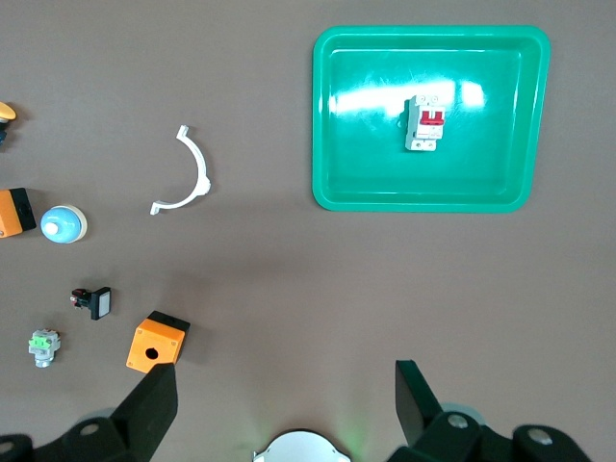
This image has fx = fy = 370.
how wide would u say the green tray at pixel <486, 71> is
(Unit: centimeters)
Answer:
33 centimeters
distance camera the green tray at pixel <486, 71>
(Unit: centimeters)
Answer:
55 centimeters
